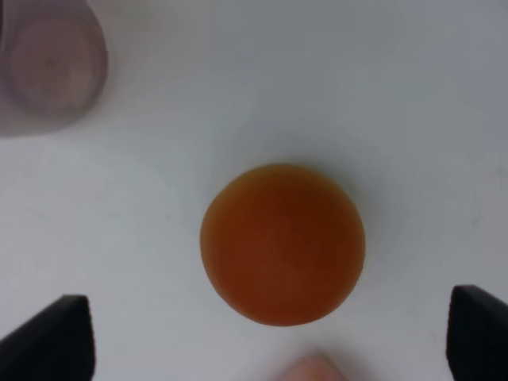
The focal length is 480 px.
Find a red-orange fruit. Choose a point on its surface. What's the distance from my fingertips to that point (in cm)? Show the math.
Where the fingertips would meet: at (271, 316), depth ≈ 12.0 cm
Red-orange fruit: at (282, 238), depth ≈ 18.8 cm
Ahead = object depth - fingertip depth = 18.8 - 12.0 = 6.8 cm
Right of the fingertips ≈ 0.7 cm
Down from the fingertips ≈ -1.3 cm
Total distance = sqrt(ahead^2 + right^2 + down^2) = sqrt(6.8^2 + 0.7^2 + (-1.3)^2) = 7.0 cm
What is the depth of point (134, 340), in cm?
22.5
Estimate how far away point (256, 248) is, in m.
0.189
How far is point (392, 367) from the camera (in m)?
0.228
